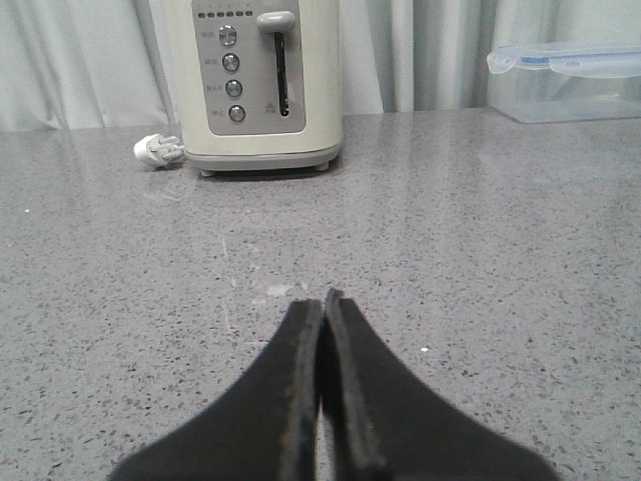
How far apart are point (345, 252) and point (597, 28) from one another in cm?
55.6

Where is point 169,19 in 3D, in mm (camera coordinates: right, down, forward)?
(-120, -158, 393)

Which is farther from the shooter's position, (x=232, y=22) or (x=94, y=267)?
(x=232, y=22)

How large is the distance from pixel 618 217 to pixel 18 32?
27.45 inches

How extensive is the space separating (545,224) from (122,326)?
276 mm

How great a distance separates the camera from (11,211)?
0.41 m

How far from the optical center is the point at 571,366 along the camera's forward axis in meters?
0.21

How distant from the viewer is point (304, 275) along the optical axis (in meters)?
0.29

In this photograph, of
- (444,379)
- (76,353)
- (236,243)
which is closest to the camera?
(444,379)

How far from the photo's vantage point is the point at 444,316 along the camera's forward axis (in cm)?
25.2

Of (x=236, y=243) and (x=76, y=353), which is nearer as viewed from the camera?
(x=76, y=353)

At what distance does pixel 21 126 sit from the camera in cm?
67.6

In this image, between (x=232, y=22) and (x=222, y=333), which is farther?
(x=232, y=22)

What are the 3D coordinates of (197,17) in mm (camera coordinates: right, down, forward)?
(-96, -156, 385)

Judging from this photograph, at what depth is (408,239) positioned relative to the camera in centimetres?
33.0

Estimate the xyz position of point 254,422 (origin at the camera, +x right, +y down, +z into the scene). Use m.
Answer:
(-0.009, 0.028, 0.068)

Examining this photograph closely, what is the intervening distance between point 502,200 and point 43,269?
12.94 inches

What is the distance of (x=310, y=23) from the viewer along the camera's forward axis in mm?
390

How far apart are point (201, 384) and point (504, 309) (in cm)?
15.4

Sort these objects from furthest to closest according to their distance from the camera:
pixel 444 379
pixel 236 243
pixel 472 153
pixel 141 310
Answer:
pixel 472 153 → pixel 236 243 → pixel 141 310 → pixel 444 379

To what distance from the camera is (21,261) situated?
329mm

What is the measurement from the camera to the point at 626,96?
1.872 ft

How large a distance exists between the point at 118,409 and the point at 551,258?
249 mm
